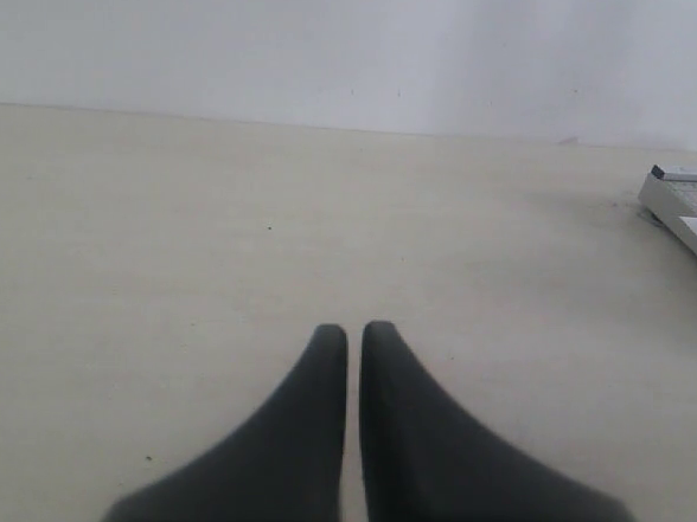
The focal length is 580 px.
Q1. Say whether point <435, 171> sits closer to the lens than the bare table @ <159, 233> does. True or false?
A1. False

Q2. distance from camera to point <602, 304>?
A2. 449 millimeters

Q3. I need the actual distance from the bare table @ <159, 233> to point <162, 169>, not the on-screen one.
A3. 109 millimeters

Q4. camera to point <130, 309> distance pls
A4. 390 millimeters

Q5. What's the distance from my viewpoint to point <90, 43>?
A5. 591 millimeters

